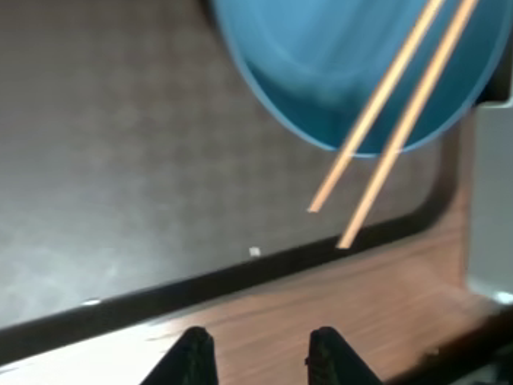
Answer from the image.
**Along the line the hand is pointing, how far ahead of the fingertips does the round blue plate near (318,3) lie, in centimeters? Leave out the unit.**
22.4

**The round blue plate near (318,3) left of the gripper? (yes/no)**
no

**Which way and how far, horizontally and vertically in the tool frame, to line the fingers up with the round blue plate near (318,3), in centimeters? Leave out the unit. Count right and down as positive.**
(3.7, -4.5)

